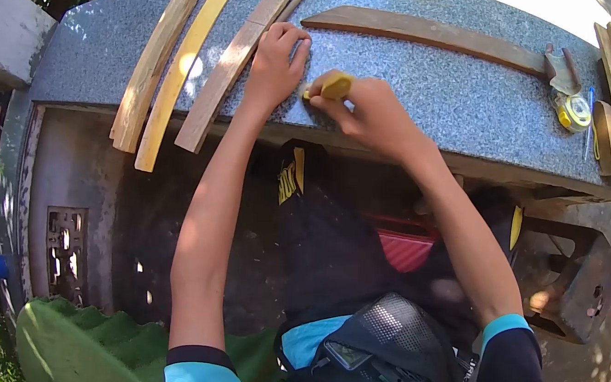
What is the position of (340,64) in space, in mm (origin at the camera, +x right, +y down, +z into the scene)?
(44, -171, 353)

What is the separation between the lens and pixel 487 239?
0.234m

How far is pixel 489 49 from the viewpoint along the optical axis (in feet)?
1.010

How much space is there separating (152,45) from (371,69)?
0.371m

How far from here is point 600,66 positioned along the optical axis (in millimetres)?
280

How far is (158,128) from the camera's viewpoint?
38.5 cm

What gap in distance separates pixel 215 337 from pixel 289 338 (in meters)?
0.243

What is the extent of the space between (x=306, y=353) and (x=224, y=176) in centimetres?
28.0

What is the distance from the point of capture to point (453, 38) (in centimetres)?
31.8

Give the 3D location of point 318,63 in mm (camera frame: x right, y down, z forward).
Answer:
(14, -175, 360)

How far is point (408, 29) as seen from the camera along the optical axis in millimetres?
328

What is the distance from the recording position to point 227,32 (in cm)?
38.8

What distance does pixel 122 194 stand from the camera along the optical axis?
1132mm

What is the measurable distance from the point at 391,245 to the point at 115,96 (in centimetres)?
58.4

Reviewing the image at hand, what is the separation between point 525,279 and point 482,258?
103.0 centimetres

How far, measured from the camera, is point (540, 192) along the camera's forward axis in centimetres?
77.8

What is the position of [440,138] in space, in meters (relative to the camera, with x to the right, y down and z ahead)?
(0.171, -0.065, 0.325)

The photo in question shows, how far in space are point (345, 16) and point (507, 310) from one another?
16.77 inches
